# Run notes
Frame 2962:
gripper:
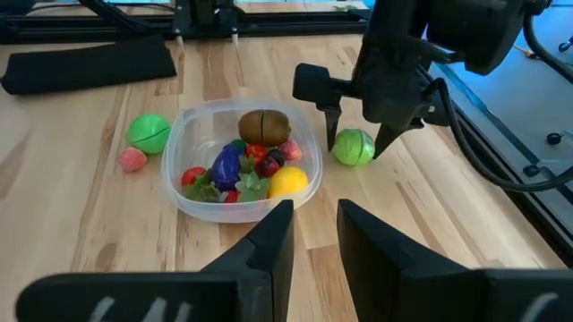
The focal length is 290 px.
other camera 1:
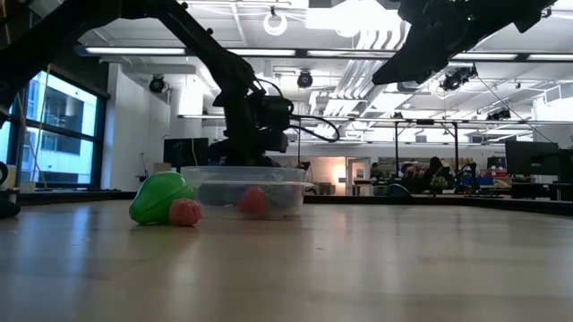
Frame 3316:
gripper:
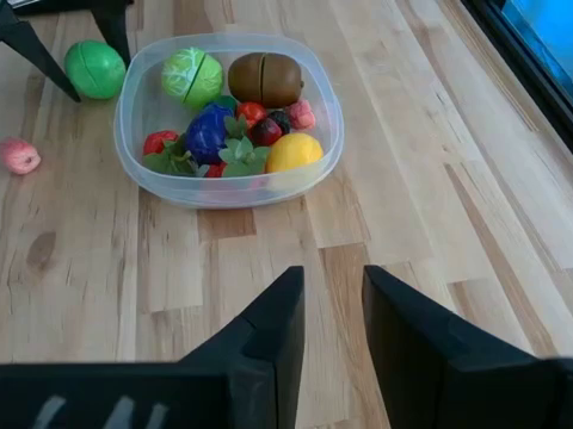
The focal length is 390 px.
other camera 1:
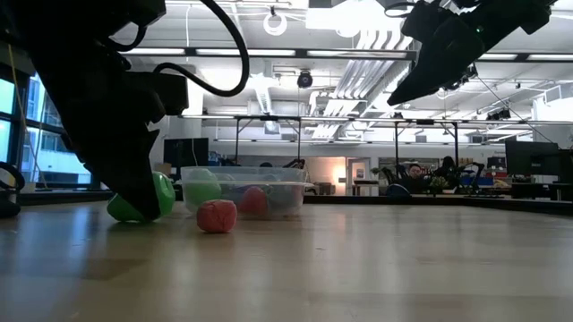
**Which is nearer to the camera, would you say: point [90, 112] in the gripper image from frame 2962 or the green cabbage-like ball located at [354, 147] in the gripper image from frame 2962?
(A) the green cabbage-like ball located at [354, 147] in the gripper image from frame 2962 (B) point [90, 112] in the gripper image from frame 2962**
(A) the green cabbage-like ball located at [354, 147] in the gripper image from frame 2962

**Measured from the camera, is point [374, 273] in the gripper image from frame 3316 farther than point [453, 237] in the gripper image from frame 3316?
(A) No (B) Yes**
(A) No

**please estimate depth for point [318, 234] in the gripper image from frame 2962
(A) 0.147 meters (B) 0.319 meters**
(B) 0.319 meters

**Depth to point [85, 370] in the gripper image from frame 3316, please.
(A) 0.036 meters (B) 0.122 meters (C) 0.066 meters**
(A) 0.036 meters

